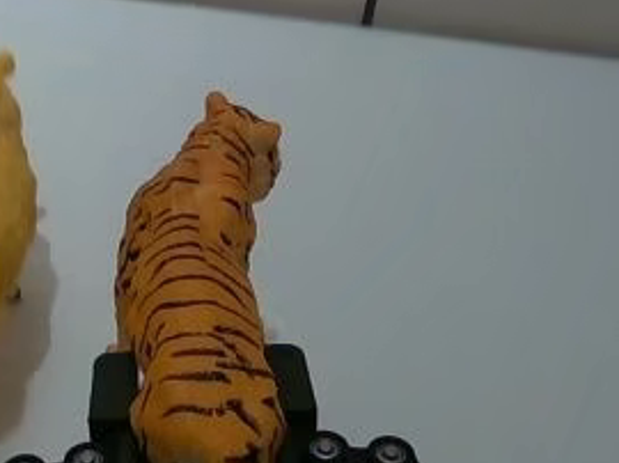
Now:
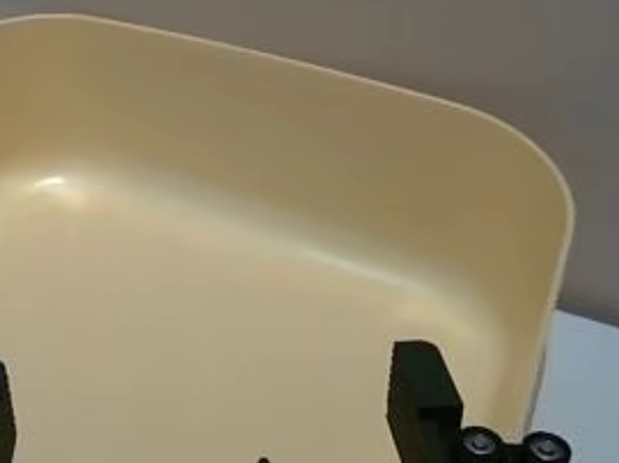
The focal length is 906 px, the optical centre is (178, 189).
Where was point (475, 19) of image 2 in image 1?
out of view
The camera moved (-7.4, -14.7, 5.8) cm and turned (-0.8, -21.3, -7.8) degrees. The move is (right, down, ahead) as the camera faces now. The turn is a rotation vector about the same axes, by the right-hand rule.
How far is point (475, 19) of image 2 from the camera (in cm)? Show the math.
Match in image 1: out of view, so can't triangulate
Depth by eye ≈ 28.8 cm
